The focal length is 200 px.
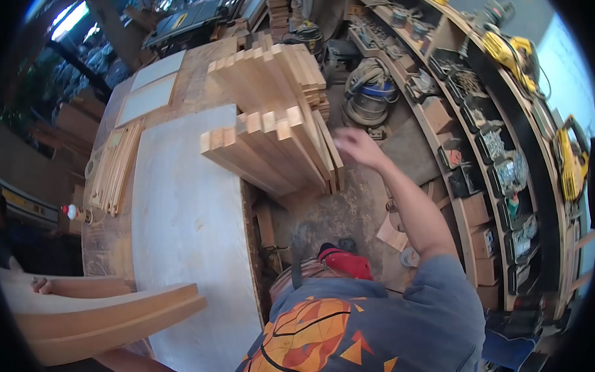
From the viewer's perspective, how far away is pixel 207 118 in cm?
70.5

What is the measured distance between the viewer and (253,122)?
0.481 m

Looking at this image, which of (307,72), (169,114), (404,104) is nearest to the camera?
(169,114)

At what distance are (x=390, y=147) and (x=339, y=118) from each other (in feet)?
1.615

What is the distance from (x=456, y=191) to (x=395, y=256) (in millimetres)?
838

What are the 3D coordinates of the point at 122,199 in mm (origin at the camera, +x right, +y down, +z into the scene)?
(-719, 57, 605)

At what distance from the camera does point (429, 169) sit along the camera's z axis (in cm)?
110.1

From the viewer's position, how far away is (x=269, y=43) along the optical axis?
105.6 cm

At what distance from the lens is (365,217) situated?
4.712 ft

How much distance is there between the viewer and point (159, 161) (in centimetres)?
65.9

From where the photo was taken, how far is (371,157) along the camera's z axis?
1.450ft

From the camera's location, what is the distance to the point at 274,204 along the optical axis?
137.6 centimetres

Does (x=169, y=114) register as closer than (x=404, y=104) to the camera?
Yes

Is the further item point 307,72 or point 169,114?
point 307,72

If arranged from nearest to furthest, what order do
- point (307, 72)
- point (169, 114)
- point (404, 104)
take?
point (169, 114)
point (307, 72)
point (404, 104)

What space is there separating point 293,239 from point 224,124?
0.949 meters

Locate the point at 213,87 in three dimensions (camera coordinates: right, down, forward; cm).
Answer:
(-33.6, -39.5, 70.1)

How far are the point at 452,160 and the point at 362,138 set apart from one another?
0.684 m

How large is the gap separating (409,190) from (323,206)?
1.121 meters

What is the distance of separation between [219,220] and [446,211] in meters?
1.326

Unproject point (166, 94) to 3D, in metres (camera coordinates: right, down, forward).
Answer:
(-0.625, -0.437, 0.755)

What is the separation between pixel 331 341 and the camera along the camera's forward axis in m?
0.179

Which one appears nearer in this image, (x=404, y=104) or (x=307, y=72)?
(x=307, y=72)
